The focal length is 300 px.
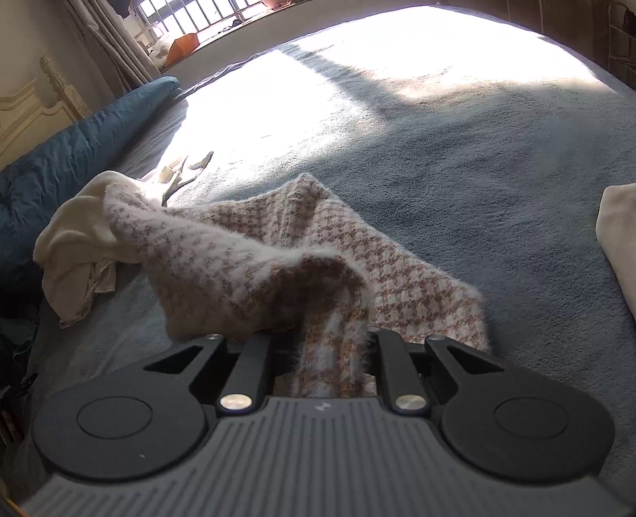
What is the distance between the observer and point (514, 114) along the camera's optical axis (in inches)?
11.86

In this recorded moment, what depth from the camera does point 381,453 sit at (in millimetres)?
44

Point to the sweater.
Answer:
(246, 271)

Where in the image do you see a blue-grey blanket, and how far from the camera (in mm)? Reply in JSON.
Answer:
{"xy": [457, 151], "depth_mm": 298}

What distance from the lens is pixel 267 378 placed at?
72 millimetres

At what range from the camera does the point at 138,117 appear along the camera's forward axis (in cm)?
89.0

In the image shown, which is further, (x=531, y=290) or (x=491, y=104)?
(x=491, y=104)

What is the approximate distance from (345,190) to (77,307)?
54.6 cm

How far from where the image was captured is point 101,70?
1.202m

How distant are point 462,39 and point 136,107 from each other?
112.5 centimetres

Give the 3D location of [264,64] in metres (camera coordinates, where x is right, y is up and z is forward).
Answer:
(-0.219, 0.687, 0.917)

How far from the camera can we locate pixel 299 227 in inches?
10.86

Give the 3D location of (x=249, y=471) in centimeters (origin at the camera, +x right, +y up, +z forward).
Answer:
(-1.3, -3.7, 4.0)

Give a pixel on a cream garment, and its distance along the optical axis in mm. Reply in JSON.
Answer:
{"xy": [75, 243], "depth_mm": 438}

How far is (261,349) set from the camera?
0.083m

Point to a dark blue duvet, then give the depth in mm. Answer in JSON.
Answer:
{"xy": [79, 147], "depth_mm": 691}

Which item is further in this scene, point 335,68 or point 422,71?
point 335,68

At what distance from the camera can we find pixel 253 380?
0.067 metres

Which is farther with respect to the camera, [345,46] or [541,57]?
[345,46]

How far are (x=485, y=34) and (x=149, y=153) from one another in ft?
3.279

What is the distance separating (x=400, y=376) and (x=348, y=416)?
0.019m

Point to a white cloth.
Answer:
(619,238)
